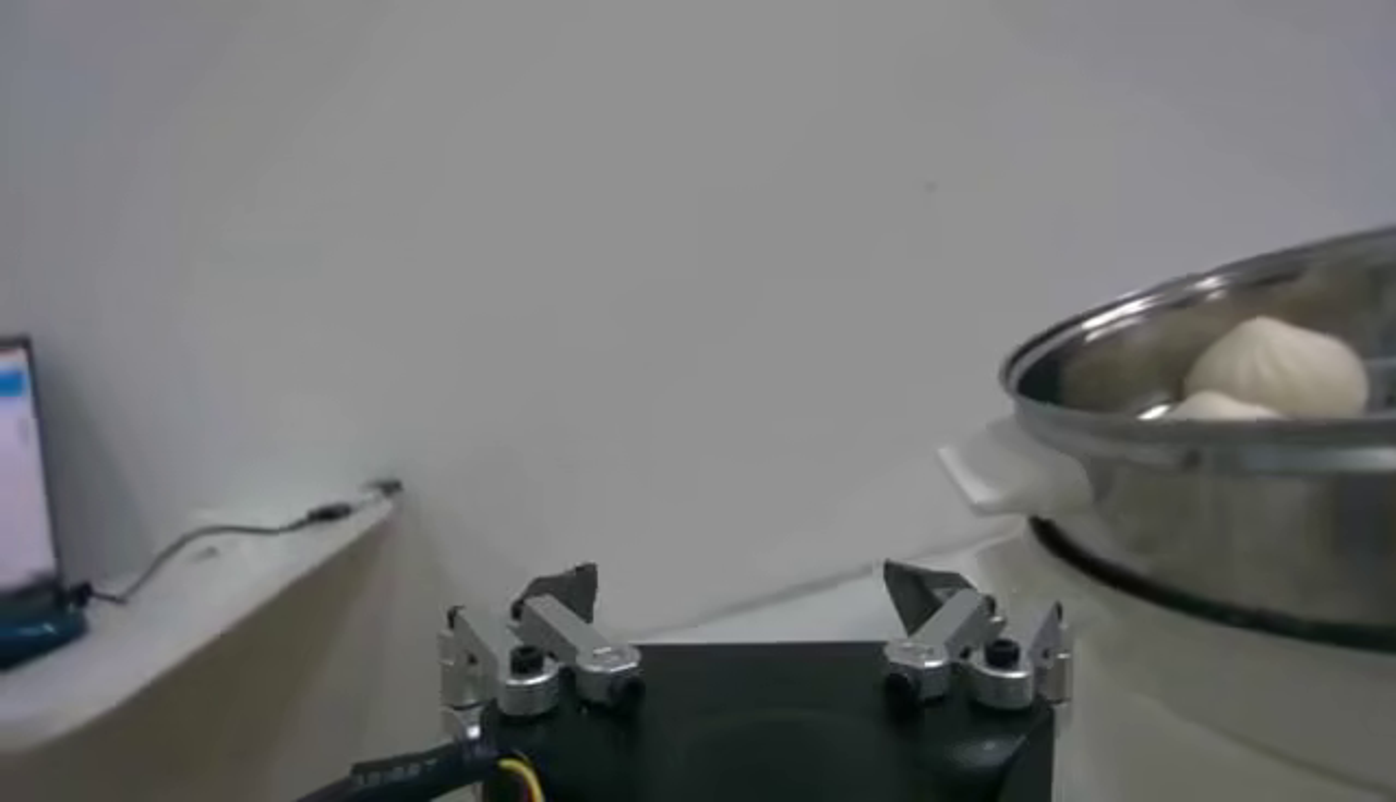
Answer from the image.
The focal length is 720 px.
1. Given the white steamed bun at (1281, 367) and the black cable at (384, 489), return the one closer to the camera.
The white steamed bun is nearer the lens.
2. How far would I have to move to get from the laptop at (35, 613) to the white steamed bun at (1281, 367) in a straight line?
800 mm or so.
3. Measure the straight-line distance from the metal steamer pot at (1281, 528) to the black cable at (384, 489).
About 662 mm.
